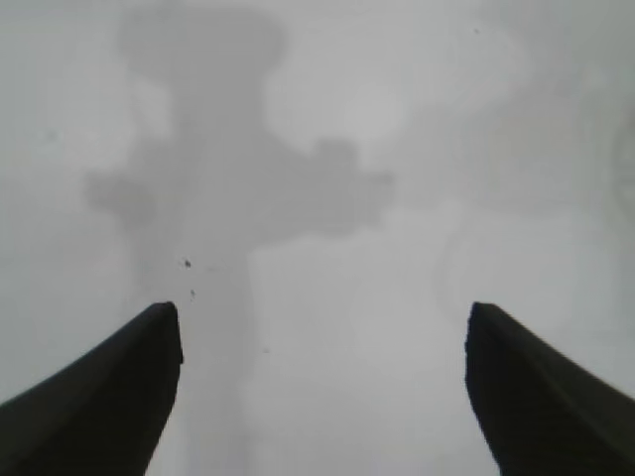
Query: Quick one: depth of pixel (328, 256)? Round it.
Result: 31 cm
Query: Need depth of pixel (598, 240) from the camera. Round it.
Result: 32 cm
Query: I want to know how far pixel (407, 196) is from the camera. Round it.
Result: 30 cm
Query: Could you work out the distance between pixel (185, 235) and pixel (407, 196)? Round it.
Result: 13 cm
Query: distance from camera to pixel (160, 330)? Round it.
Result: 11 cm
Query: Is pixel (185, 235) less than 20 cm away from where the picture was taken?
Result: no
